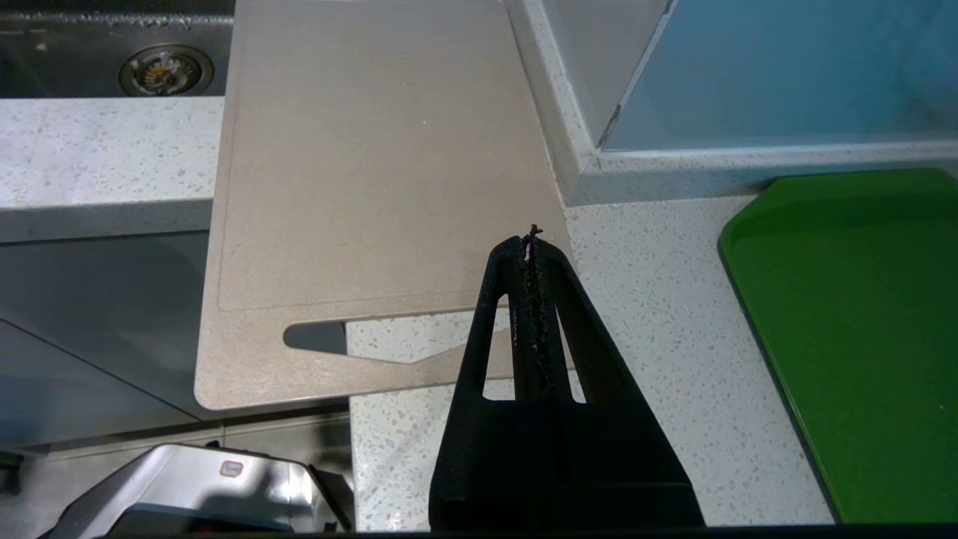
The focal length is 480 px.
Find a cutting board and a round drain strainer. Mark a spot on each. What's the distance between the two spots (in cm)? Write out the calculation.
Cutting board: pixel (384, 174), depth ≈ 35.4 cm
Round drain strainer: pixel (168, 69), depth ≈ 63.4 cm
Difference in the image plane ≈ 39.8 cm
Depth difference = 63.4 - 35.4 = 28.0 cm
Straight-line distance = sqrt(difference in the image plane^2 + depth difference^2) = sqrt(39.8^2 + 28.0^2) = 48.7 cm
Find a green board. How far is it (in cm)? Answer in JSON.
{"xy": [840, 245], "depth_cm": 39.9}
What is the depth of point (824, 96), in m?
0.332
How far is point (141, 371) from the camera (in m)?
0.639
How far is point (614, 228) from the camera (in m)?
0.377
